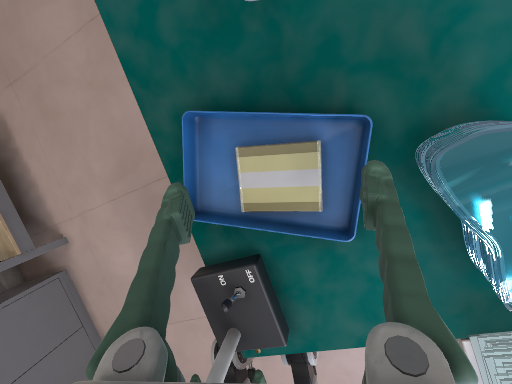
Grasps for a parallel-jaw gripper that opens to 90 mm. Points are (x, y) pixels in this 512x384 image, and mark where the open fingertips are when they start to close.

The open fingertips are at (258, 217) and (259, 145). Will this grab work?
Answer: No

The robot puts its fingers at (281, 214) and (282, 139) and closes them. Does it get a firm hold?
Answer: Yes

